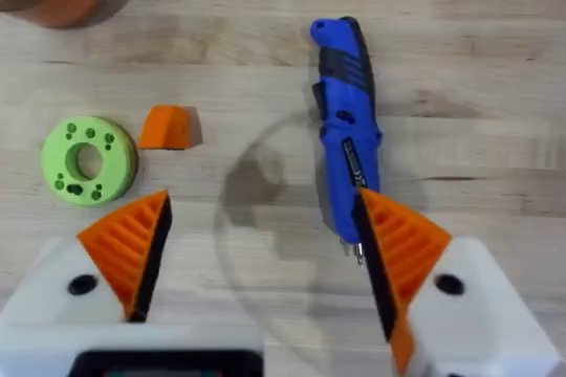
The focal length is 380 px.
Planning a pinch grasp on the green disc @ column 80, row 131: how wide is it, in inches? 3.6
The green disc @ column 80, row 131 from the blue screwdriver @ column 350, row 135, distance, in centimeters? 25.5
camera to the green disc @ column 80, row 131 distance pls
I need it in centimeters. 37.0
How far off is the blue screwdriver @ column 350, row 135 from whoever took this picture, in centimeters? 33.4
